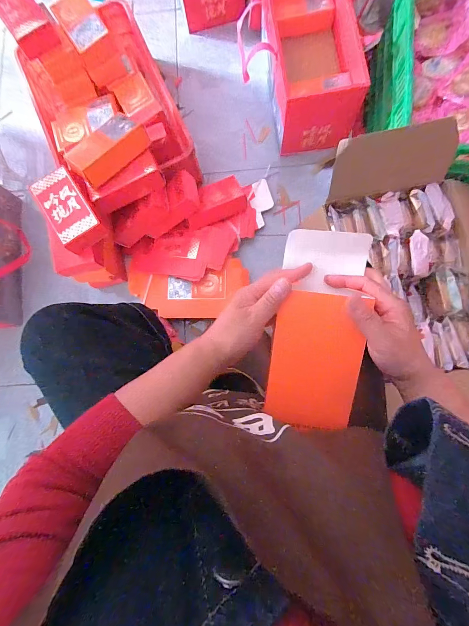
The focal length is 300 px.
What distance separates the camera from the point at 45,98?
0.856 m

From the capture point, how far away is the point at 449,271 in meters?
0.646

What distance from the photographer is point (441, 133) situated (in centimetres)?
57.3

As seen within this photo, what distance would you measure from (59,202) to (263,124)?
64.8cm

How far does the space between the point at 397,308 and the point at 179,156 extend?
633 mm

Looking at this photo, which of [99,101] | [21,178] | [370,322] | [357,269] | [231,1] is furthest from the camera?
[21,178]

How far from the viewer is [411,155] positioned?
60.9 cm

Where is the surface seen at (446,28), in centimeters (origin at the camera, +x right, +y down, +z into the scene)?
(50.6, -68.0, 70.8)

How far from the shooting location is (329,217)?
665 mm

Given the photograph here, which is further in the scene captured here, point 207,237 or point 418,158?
point 207,237

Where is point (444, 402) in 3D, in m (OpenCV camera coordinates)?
(0.204, 0.087, 0.288)

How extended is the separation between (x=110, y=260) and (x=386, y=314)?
66.3cm

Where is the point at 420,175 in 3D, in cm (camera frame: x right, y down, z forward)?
(40.0, -29.5, 63.7)

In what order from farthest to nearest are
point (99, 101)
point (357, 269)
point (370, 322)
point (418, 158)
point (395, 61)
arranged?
point (99, 101)
point (395, 61)
point (418, 158)
point (357, 269)
point (370, 322)

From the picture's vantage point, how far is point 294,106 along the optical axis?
75.5 cm

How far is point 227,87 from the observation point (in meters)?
0.946

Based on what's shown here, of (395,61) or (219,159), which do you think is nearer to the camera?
(395,61)

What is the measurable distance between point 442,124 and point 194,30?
865mm

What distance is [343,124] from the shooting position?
794 millimetres

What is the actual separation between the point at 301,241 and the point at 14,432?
40.00 inches

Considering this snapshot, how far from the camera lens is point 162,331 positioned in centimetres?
65.1

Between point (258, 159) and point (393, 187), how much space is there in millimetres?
417

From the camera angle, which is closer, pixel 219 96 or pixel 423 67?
pixel 423 67
